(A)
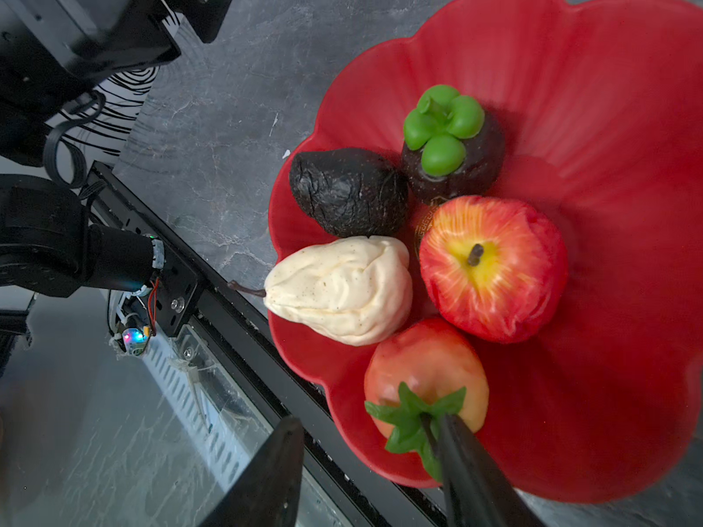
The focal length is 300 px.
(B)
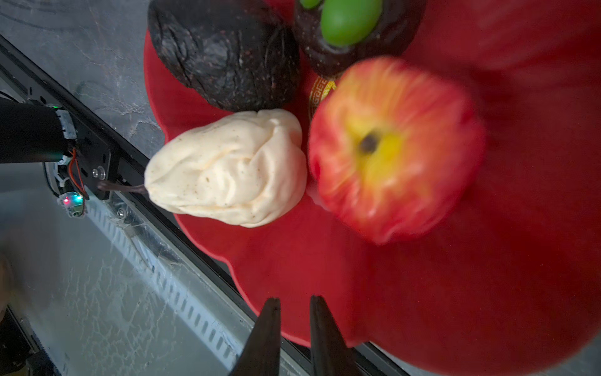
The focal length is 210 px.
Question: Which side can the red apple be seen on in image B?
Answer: Right

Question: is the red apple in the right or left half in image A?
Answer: Right

